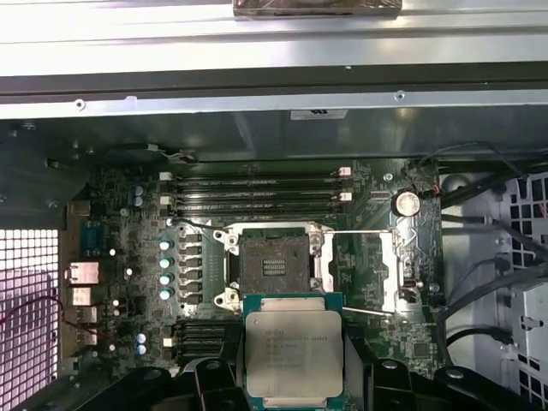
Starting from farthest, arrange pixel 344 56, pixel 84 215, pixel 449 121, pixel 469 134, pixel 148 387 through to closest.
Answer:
pixel 84 215
pixel 469 134
pixel 449 121
pixel 344 56
pixel 148 387

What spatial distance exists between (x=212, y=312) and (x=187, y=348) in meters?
0.036

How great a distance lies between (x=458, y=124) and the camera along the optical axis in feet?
0.674

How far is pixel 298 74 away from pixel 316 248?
169 mm

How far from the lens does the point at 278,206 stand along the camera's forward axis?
0.291m

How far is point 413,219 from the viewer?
0.290m

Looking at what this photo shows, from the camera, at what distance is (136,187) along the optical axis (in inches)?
11.47

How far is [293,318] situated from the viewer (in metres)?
0.151

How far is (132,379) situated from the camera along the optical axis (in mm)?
104

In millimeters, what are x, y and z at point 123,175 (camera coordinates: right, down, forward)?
(-130, -30, 297)

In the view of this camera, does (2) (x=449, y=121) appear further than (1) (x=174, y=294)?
No

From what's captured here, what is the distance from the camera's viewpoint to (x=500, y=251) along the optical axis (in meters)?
0.298

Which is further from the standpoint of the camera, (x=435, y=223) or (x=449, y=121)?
(x=435, y=223)

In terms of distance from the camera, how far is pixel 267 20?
0.497 feet

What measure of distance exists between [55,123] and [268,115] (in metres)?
0.124

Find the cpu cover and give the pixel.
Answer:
(364, 274)

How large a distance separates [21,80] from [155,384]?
0.460 ft

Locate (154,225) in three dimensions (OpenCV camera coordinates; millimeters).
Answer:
(-101, 14, 293)
